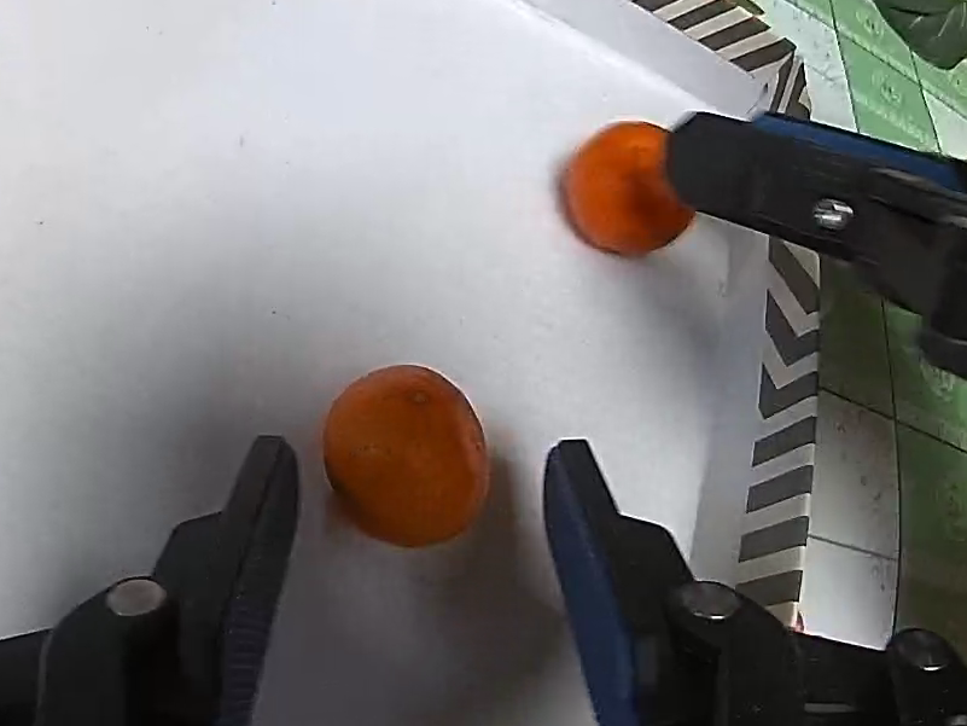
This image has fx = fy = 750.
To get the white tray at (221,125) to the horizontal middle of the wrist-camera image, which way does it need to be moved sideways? right
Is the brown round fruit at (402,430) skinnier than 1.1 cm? no
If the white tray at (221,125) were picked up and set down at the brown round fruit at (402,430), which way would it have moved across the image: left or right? right
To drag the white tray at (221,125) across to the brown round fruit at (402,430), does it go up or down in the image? down
